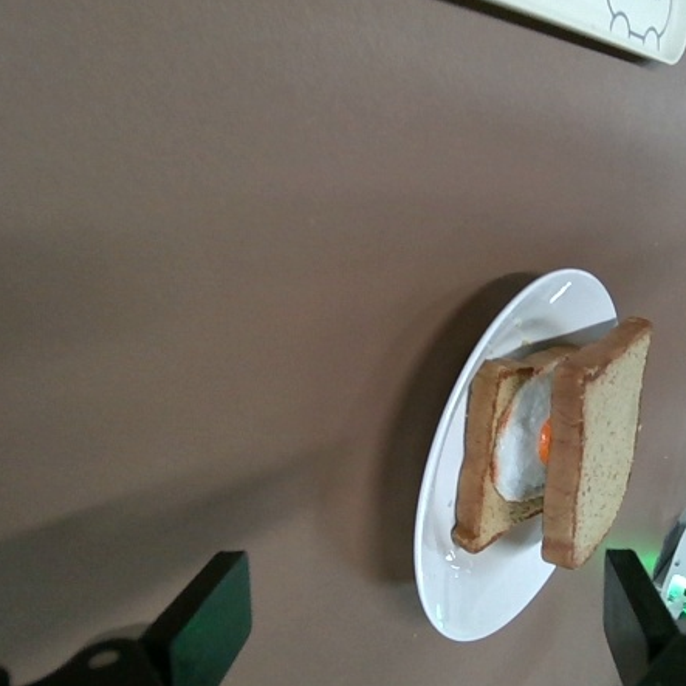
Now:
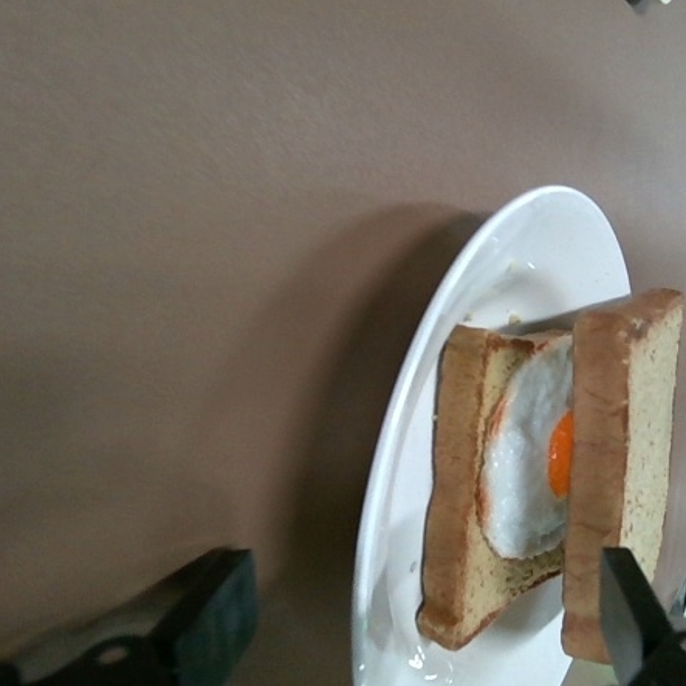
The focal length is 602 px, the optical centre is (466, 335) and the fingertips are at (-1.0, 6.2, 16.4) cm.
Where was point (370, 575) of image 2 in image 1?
[426, 508]
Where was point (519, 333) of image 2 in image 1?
[526, 356]
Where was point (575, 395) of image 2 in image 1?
[552, 411]
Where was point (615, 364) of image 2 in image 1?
[575, 398]
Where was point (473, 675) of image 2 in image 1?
[484, 569]
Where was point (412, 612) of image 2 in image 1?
[449, 529]
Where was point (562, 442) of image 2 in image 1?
[548, 432]
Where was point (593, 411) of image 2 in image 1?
[562, 423]
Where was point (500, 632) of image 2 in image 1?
[505, 544]
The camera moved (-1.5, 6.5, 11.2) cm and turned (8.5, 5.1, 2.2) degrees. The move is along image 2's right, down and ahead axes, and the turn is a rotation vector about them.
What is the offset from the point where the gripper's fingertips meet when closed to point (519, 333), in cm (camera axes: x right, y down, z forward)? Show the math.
Same point in image 1: (526, 356)
Lens distortion: small
Corrected for the turn = (526, 356) rotated by (-8.5, -5.1, -2.2) degrees = (475, 445)
Disparity in y = 445 - 333 = 112 px
Pixels from centre = 445 - 335 = 110 px
Depth = (focal length · move down - pixels from centre · move ahead) / disparity = (602 · 6.5 - 110 · 11.2) / 112 = (3913 - 1232) / 112 = 2681 / 112 = 23.9 cm
Right of the camera = (x - centre x) · depth / focal length = (519 - 466) · 23.9 / 602 = 2.1 cm
Down from the camera = (y - centre y) · depth / focal length = (333 - 335) · 23.9 / 602 = -0.1 cm
Offset = (right, down, depth) - fingertips = (2.1, -0.1, 23.9) - (-1.0, 6.2, 16.4) = (3.1, -6.3, 7.5) cm
Between the fingers? no
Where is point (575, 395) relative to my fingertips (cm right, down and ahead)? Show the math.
Same point in image 1: (552, 411)
Lens distortion: small
Corrected for the turn = (552, 411) rotated by (-8.5, -5.1, -2.2) degrees = (504, 501)
Disparity in y = 501 - 395 = 106 px
Pixels from centre = 501 - 335 = 166 px
Depth = (focal length · move down - pixels from centre · move ahead) / disparity = (602 · 6.5 - 166 · 11.2) / 106 = (3913 - 1859.2) / 106 = 2053.8 / 106 = 19.4 cm
Right of the camera = (x - centre x) · depth / focal length = (575 - 466) · 19.4 / 602 = 3.5 cm
Down from the camera = (y - centre y) · depth / focal length = (395 - 335) · 19.4 / 602 = 1.9 cm
Offset = (right, down, depth) - fingertips = (3.5, 1.9, 19.4) - (-1.0, 6.2, 16.4) = (4.5, -4.3, 3.0) cm
Between the fingers? no
